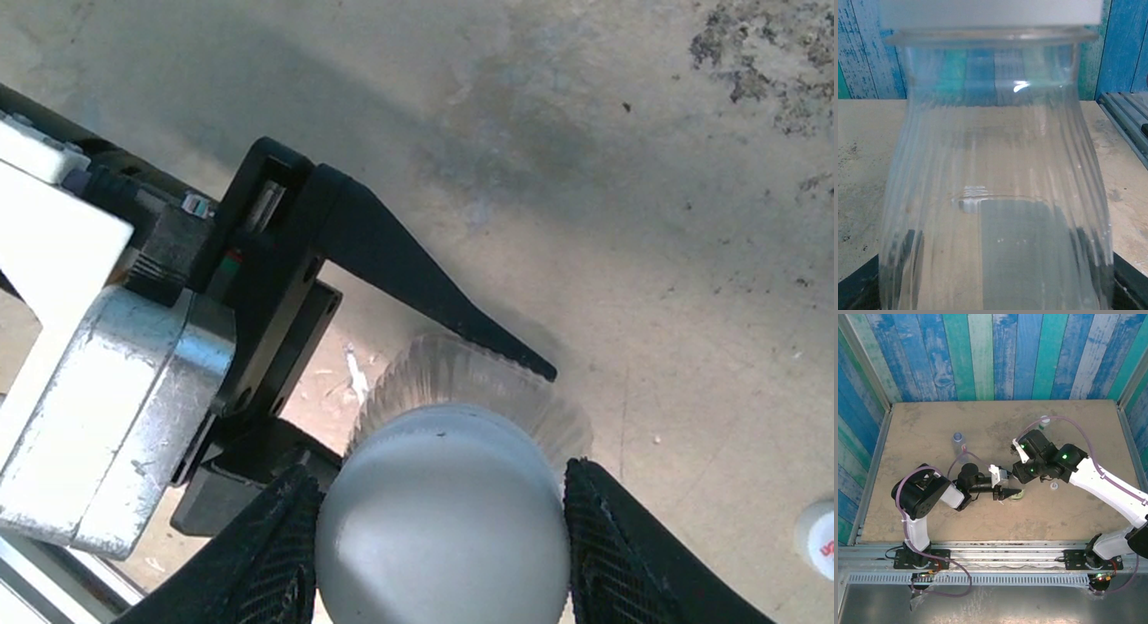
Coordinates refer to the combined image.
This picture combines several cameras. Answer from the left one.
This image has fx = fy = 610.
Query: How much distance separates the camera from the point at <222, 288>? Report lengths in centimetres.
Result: roughly 15.6 centimeters
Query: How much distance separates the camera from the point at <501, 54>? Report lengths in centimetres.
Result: roughly 30.4 centimeters
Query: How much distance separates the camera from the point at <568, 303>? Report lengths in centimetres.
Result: roughly 29.1 centimeters
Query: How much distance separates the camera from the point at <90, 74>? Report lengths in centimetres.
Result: roughly 34.3 centimeters
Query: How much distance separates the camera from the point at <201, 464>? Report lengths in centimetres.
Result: roughly 15.9 centimeters
